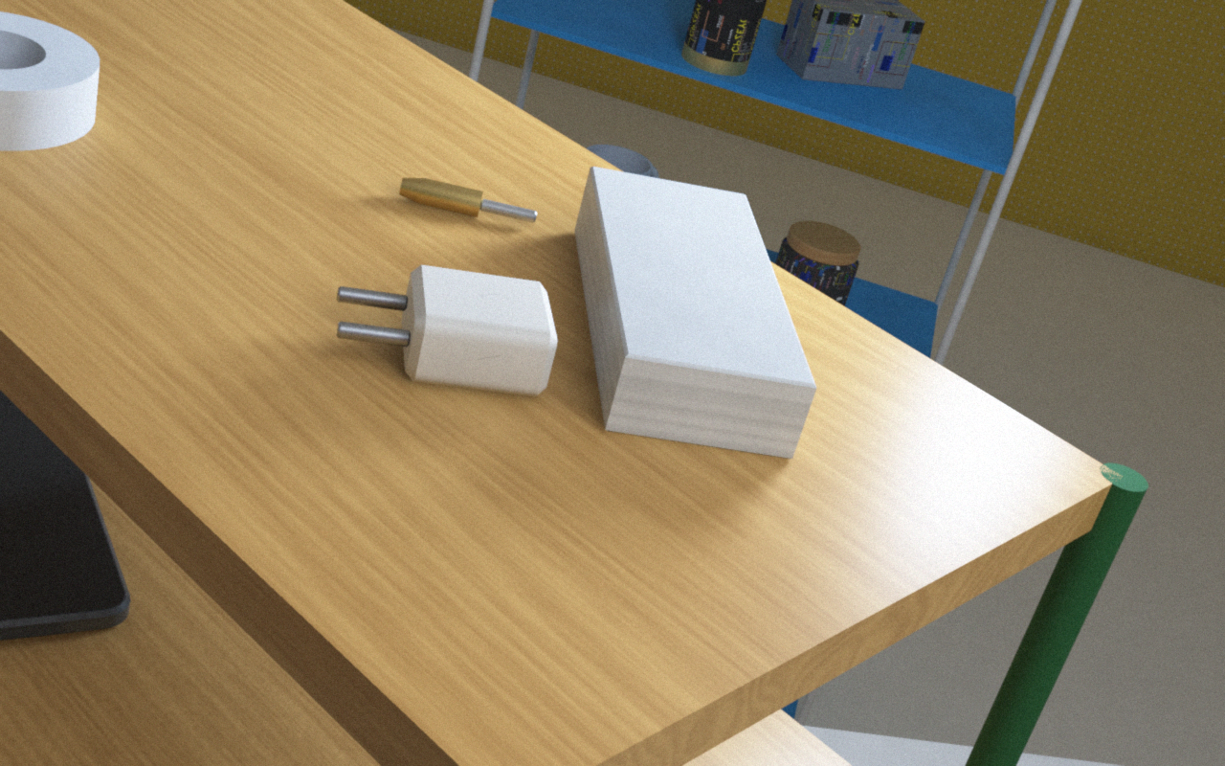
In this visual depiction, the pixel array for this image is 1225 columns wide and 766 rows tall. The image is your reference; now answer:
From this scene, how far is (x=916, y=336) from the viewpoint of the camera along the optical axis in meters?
1.909

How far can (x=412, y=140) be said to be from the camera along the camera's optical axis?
1.867 feet

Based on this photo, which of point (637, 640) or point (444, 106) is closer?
point (637, 640)

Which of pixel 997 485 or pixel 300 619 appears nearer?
pixel 300 619

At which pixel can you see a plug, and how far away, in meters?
[458, 199], 0.522 meters

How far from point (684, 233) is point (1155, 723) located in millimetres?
2025

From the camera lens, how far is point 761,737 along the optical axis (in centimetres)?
57.7

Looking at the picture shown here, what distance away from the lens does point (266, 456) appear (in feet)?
1.279

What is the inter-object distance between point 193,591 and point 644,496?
0.740ft

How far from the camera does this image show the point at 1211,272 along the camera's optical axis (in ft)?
12.483

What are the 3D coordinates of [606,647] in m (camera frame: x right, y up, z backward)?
(-0.001, -0.057, -0.358)

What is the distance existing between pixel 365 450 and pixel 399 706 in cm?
8.9

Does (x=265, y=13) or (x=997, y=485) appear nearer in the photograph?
(x=997, y=485)

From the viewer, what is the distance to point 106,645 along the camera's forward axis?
1.773 feet

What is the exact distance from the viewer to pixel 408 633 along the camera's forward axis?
1.139 ft

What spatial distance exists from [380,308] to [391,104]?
5.95 inches

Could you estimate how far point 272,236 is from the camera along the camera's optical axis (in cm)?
48.5

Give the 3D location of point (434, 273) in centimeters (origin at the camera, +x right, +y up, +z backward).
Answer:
(-4.7, 2.9, -44.4)
